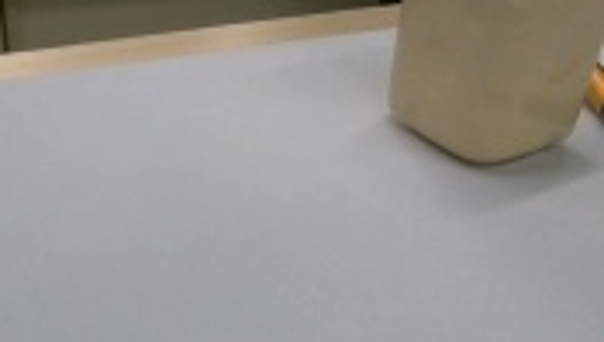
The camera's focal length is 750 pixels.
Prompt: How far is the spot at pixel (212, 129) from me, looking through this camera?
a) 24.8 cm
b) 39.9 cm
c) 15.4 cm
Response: b

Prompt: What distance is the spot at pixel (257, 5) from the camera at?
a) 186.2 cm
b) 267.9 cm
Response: a

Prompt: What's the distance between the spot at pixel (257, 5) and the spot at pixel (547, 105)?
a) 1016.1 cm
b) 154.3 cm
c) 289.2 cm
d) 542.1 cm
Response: b

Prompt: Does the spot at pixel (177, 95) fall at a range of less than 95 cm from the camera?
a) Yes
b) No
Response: a

